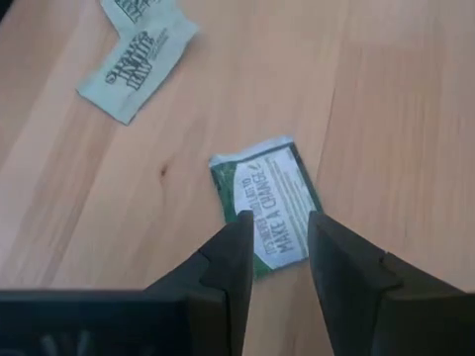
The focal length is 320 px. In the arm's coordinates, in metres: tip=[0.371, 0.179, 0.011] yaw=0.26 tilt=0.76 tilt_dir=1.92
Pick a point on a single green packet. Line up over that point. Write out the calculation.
Single green packet: at (266, 201)
Going straight down, the gripper lands at: (283, 239)
Error right in the image ~ -0.006 m
Error up in the image ~ 0.015 m
Image right, in the arm's axes = (cos(yaw), sin(yaw)) = (cos(0.26), sin(0.26)) = (0.966, 0.257)
Image up, in the arm's axes = (-sin(yaw), cos(yaw)) = (-0.257, 0.966)
Move = error right * image right + error up * image up = -0.006 * (0.966, 0.257) + 0.015 * (-0.257, 0.966) = (-0.010, 0.013) m
Target = tip + move = (0.371, 0.179) + (-0.010, 0.013) = (0.361, 0.192) m
Length of the move = sqrt((-0.010)**2 + 0.013**2) = 0.016 m
Lined up before moving (within 0.02 m)? 0.016 < 0.02, so yes
